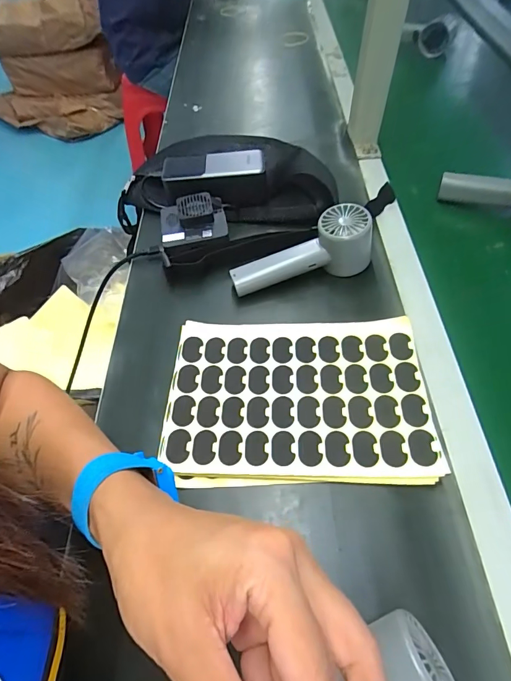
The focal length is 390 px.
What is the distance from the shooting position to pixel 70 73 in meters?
2.134

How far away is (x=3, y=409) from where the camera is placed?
0.263 meters

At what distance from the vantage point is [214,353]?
38.5 cm

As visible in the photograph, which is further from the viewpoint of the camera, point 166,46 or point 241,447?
point 166,46

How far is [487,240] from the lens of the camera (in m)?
0.476

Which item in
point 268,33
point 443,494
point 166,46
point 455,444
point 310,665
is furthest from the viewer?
point 166,46

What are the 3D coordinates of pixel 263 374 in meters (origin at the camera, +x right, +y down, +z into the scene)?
(0.007, 0.032, 0.368)

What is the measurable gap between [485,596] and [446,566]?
0.027 meters

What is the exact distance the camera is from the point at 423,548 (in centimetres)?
28.9

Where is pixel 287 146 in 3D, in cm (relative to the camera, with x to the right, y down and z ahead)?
(4.6, -27.7, 56.3)

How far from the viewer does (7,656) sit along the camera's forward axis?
159 millimetres

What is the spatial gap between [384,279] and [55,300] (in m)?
0.722

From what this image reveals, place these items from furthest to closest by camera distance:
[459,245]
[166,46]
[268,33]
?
[166,46] → [268,33] → [459,245]

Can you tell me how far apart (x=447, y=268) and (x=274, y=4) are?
0.958 metres

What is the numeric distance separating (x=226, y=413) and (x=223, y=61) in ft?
2.647

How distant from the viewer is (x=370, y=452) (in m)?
0.317

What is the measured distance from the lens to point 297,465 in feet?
1.039

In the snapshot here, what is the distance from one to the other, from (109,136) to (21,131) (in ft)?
1.792

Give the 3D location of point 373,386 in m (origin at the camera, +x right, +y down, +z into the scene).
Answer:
(0.105, 0.041, 0.349)

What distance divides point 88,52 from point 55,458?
8.153 feet

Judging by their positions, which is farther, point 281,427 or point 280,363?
point 280,363

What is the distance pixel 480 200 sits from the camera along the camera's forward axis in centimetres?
49.0
